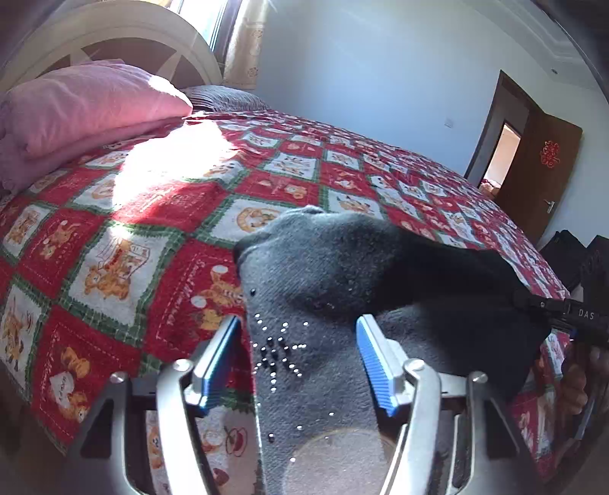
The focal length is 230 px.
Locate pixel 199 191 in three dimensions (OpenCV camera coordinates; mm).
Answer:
(-105, -74, 228)

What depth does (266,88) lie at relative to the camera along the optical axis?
1834 mm

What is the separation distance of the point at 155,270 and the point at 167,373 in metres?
0.100

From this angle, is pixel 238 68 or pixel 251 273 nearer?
pixel 251 273

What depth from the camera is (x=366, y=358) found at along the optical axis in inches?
3.70

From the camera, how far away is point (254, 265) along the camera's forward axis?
11.7 centimetres

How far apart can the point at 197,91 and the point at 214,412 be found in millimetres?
1212

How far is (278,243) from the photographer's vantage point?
0.124 m

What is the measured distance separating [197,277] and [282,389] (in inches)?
3.89

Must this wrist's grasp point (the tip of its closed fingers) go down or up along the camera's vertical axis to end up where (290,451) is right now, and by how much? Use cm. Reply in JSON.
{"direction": "down", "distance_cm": 4.2}

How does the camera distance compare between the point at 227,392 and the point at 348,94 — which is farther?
the point at 348,94

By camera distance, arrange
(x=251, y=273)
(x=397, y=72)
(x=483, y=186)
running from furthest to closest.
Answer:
(x=483, y=186), (x=397, y=72), (x=251, y=273)

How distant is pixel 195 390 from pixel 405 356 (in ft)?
0.253

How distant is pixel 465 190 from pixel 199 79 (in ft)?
5.197

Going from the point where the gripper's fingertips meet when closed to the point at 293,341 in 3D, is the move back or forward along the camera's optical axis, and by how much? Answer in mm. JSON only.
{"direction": "back", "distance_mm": 34}

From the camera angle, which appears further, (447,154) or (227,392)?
(447,154)

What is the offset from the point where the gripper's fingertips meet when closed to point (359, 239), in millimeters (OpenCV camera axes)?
(36, -47, 1)

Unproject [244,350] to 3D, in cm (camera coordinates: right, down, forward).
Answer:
(-2.9, 5.0, 11.9)

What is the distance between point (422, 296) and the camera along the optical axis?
13.3cm

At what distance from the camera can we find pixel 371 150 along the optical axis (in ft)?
2.547

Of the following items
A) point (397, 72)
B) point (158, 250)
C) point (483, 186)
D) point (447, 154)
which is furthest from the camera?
point (483, 186)

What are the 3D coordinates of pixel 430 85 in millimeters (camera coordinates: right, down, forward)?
(1333, -1745, 1548)

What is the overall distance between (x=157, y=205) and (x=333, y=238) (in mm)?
177

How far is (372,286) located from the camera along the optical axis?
0.407 ft

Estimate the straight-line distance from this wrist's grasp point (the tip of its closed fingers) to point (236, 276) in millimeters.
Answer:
55

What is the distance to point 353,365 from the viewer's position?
101 mm

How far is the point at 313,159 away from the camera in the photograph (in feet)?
1.459
